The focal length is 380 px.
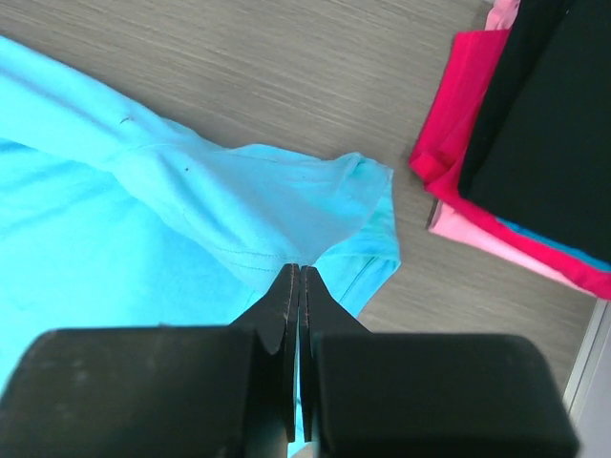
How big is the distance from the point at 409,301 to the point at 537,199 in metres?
0.143

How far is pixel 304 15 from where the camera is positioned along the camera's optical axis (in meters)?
0.350

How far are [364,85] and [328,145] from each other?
0.067 metres

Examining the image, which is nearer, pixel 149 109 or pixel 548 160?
pixel 548 160

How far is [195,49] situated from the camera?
1.131 ft

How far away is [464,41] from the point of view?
348 millimetres

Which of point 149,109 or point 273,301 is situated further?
point 149,109

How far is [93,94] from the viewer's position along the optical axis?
0.315 metres

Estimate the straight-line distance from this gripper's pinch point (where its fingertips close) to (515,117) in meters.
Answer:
0.205

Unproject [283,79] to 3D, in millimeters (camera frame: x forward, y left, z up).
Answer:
(348, 22, 139)

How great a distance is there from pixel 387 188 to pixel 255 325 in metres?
0.269

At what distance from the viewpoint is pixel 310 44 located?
35.0 centimetres

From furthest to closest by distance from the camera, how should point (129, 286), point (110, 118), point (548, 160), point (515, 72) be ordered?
point (129, 286) → point (110, 118) → point (515, 72) → point (548, 160)

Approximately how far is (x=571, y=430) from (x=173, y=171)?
29.8 centimetres

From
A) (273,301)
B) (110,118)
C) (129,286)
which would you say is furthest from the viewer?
(129,286)

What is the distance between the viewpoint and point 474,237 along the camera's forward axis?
335mm

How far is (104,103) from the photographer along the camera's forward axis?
0.314 m

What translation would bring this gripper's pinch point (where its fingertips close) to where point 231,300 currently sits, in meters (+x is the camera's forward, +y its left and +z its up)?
(0.193, 0.066, -0.047)

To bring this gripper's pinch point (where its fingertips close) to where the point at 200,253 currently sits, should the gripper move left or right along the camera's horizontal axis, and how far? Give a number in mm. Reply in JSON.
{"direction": "left", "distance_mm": 95}

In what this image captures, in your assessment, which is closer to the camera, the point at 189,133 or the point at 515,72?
the point at 515,72

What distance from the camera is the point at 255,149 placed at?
338mm

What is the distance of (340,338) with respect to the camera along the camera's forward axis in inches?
1.38

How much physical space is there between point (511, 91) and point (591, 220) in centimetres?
10.8

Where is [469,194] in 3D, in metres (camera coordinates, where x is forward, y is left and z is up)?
(0.263, -0.114, 0.024)

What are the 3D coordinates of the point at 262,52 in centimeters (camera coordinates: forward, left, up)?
(34.8, 4.2, 16.4)

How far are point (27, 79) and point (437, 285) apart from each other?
1.332 feet

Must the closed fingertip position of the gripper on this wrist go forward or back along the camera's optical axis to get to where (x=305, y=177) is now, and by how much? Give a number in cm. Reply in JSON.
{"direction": "forward", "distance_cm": 18.3}
